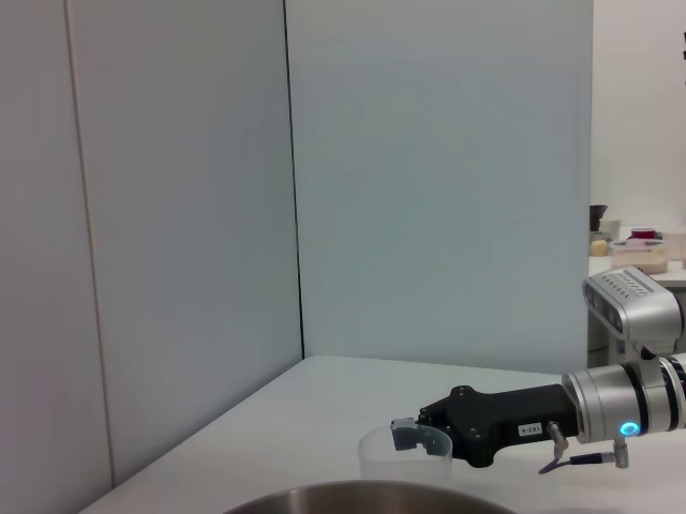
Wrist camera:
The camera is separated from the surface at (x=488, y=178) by 851 millimeters.
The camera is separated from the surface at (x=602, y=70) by 2367 millimeters.
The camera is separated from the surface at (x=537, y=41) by 802 millimeters.
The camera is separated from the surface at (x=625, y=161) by 2397 millimeters.
